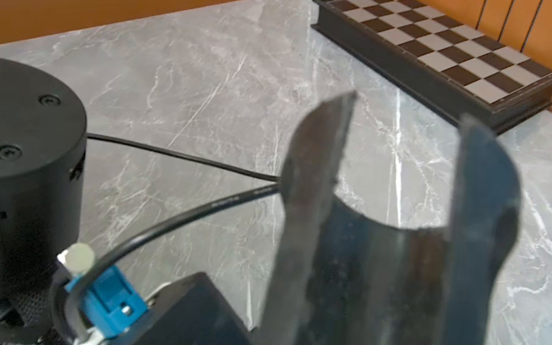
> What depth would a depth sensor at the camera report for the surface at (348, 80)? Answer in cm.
50.0cm
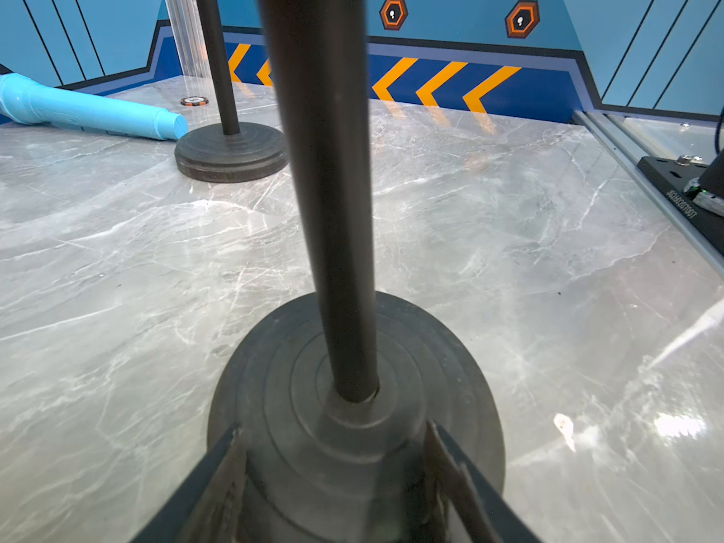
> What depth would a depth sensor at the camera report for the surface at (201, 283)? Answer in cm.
17.6cm
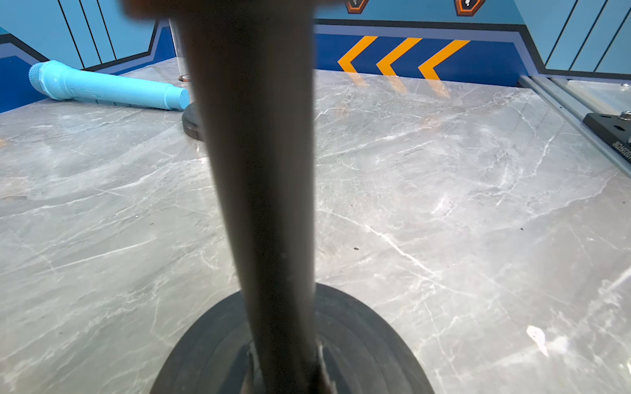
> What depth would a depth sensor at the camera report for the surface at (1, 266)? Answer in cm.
15.1cm
